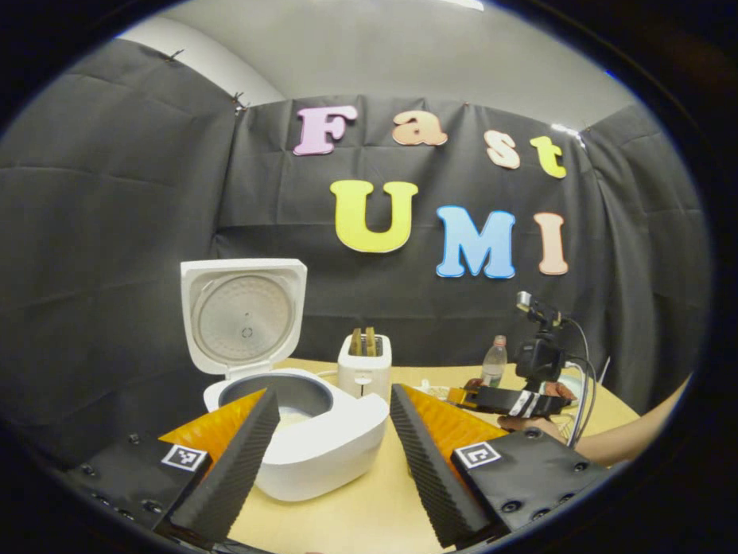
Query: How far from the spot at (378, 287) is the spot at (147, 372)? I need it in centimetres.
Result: ~96.2 cm
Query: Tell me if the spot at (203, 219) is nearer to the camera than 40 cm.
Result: no
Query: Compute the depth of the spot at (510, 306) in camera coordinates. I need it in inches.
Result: ~36.8 in
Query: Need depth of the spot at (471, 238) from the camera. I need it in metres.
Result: ~0.937 m
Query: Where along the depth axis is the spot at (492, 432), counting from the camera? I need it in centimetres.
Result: ~8.1 cm
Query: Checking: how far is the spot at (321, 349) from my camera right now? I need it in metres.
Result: ~0.982 m
